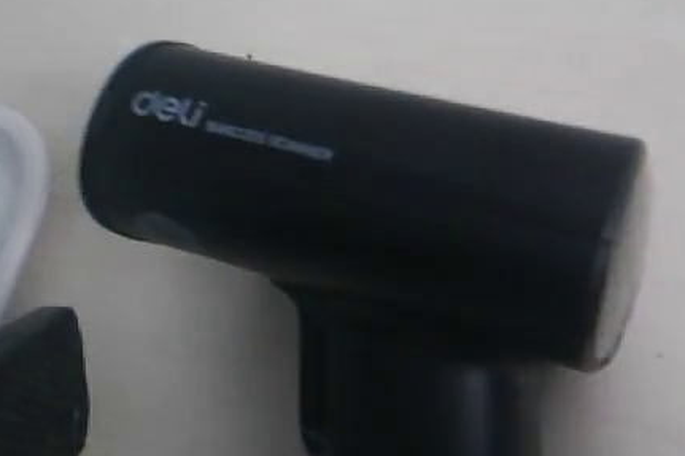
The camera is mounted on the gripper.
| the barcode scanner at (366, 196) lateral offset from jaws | 0.004 m left |
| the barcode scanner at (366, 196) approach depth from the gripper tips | 0.023 m |
